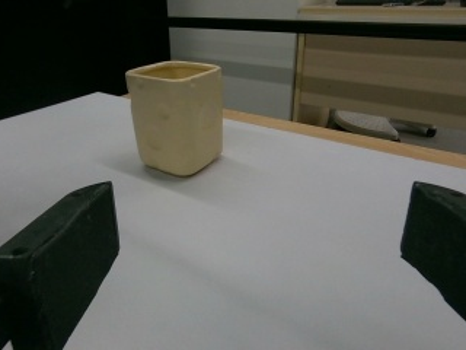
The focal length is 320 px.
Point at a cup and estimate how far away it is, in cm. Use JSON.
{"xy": [174, 86], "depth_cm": 29.7}
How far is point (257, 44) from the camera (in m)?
1.510
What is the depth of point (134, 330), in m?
0.193
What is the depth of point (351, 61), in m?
1.356
